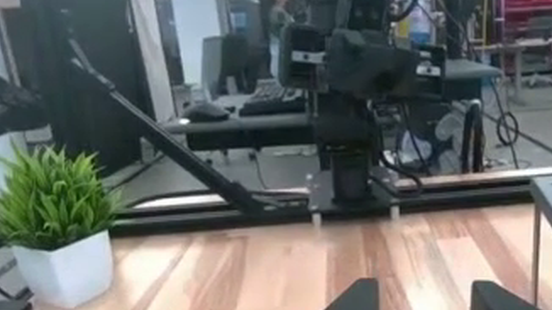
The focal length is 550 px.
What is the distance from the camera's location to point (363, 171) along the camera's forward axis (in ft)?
2.490

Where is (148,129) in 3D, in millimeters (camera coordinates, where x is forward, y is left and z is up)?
(768, 162, 31)

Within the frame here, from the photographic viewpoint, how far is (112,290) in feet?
2.042

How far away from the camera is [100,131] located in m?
0.785

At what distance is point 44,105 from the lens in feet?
2.421

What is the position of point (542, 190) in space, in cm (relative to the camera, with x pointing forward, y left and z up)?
(34.9, -18.1, -2.3)

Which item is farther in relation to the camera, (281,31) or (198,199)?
(198,199)

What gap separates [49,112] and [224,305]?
1.153ft

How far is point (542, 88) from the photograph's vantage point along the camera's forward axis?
15.301 feet

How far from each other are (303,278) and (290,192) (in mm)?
291

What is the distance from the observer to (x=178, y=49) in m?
4.478

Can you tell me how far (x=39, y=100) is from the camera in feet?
2.456

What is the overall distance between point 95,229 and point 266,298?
0.190 meters

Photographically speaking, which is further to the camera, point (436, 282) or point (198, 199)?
point (198, 199)

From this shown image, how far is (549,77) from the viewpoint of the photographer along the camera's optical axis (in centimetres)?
464.5

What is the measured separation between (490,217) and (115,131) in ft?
1.713

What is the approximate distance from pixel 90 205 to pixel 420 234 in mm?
376

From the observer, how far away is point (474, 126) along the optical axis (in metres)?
1.667

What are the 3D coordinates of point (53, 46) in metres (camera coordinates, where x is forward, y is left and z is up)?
(0.729, 0.259, 0.126)

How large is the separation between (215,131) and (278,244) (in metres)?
0.565
